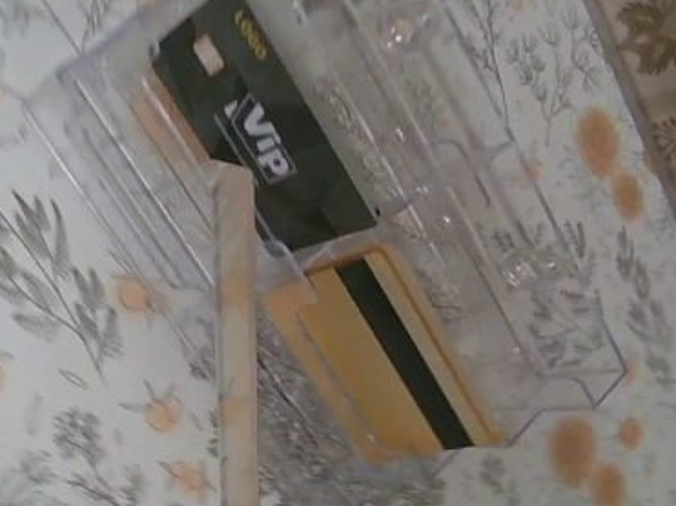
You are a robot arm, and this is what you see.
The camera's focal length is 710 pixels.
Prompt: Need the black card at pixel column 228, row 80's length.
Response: 87 millimeters.

